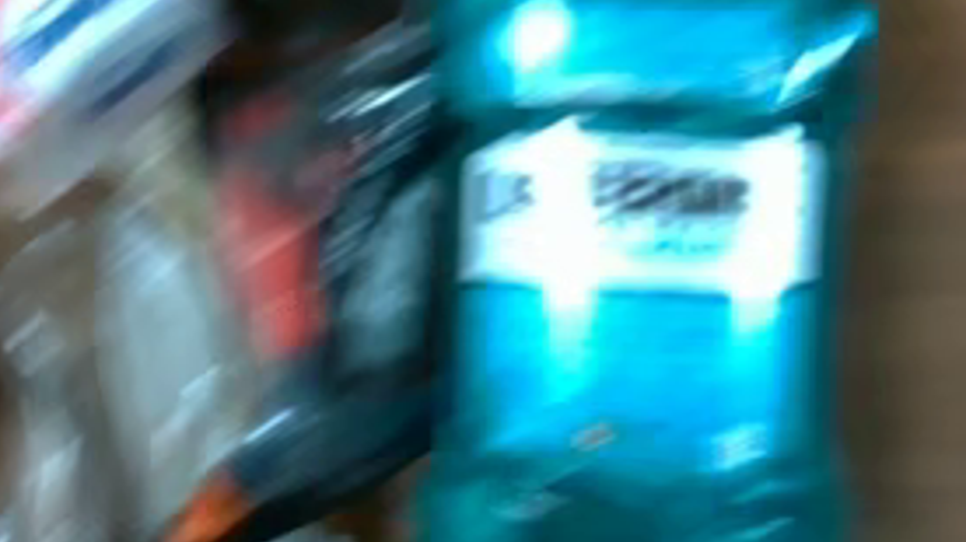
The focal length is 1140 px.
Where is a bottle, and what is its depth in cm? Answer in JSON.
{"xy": [656, 26], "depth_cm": 19.2}
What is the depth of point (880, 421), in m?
0.22
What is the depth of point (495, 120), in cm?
20.7
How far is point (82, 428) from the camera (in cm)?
24.8
